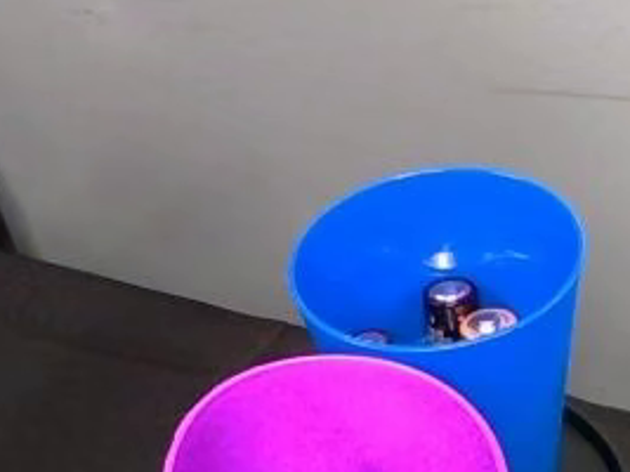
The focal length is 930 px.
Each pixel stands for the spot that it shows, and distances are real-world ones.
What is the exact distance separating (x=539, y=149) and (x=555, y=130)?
23 millimetres

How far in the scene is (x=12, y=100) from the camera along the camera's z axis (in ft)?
3.16

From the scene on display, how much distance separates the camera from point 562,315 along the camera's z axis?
193mm

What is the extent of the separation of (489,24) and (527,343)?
48.8 centimetres

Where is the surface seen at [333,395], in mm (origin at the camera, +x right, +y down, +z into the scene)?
(3, 25, 148)

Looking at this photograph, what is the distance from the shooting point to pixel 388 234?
243mm

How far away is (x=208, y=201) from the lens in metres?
0.92

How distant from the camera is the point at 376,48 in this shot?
0.70 meters

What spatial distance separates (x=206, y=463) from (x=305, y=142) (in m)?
0.66

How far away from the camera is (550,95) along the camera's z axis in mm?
654

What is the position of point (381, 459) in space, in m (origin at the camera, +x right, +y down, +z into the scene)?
(0.011, 0.036, 0.153)

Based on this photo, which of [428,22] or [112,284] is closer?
[112,284]

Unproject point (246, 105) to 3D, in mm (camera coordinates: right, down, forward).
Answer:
(-60, -114, 803)

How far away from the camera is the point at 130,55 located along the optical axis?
83.2 centimetres

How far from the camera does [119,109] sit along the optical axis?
890 mm

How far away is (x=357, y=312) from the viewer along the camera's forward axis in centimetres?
23.5

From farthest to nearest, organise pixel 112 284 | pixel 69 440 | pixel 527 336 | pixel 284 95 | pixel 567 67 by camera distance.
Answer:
pixel 284 95
pixel 567 67
pixel 112 284
pixel 69 440
pixel 527 336

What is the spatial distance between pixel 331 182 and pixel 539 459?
0.61 metres

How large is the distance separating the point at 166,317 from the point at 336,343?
289 millimetres

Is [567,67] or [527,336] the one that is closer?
[527,336]

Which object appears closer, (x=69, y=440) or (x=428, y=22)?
(x=69, y=440)

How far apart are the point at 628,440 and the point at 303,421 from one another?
25.0cm

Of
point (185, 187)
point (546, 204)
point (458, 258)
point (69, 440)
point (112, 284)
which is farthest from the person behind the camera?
point (185, 187)
